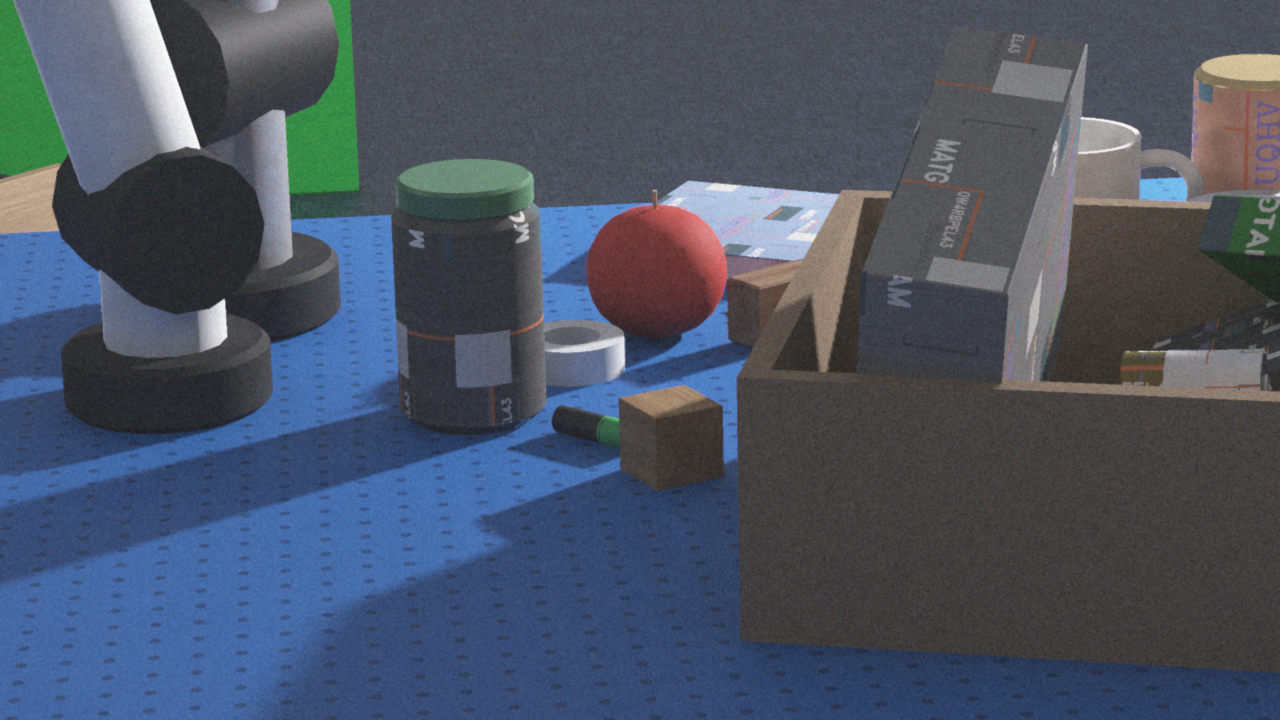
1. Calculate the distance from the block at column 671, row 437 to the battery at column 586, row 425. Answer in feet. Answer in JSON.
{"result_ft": 0.3}
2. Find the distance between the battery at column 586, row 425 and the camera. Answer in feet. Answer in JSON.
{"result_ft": 5.8}
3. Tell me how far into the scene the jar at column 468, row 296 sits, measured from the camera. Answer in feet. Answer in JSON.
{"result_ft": 5.8}
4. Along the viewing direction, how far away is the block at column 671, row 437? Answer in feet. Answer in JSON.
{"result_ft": 5.6}
